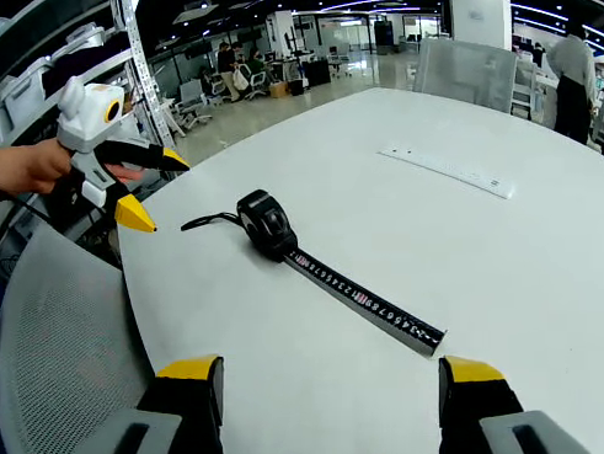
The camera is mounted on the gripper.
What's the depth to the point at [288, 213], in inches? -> around 17 in
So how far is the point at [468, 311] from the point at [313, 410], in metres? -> around 0.20 m
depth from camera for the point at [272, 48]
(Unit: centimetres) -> around 474 cm
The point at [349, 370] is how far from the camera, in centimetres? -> around 23 cm
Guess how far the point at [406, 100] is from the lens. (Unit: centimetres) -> around 83 cm
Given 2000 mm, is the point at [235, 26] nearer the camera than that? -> no
